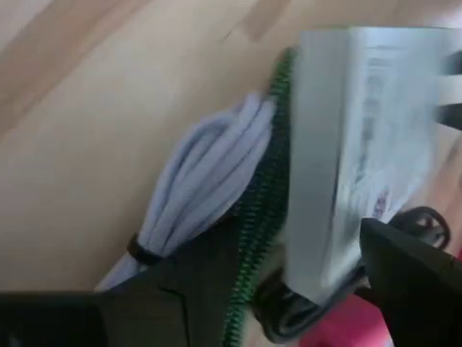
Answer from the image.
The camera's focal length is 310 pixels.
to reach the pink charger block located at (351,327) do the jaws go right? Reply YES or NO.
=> YES.
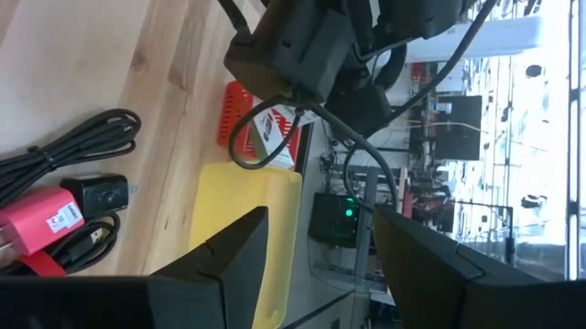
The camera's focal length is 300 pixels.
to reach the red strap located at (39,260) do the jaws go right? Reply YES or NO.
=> NO.
